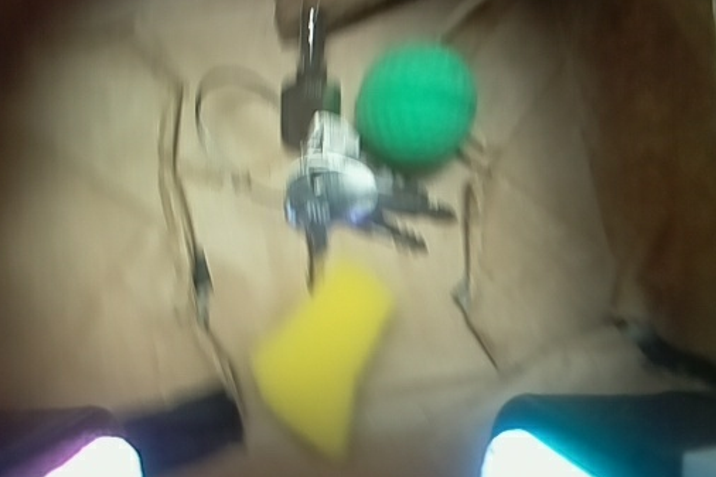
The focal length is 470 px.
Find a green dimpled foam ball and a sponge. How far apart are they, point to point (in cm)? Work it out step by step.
Green dimpled foam ball: pixel (415, 111), depth: about 14.6 cm
Sponge: pixel (324, 353), depth: about 16.2 cm
Offset across the image: about 8.4 cm
Depth offset = 16.2 - 14.6 = 1.6 cm
Distance = sqrt(offset across the image^2 + depth offset^2) = sqrt(8.4^2 + 1.6^2) = 8.6 cm
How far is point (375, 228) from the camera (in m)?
0.179
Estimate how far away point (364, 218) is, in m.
0.179
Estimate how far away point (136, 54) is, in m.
0.178
